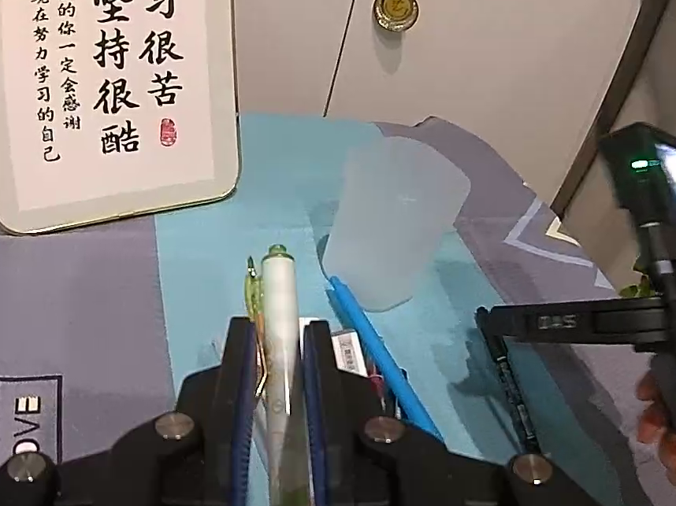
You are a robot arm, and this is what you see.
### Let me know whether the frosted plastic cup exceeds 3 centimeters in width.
Yes.

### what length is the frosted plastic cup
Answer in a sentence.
Measured along its longest side, the frosted plastic cup is about 10.7 centimeters.

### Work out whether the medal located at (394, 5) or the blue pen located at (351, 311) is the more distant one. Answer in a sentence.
Comparing the medal located at (394, 5) with the blue pen located at (351, 311), the object at greater depth is the medal.

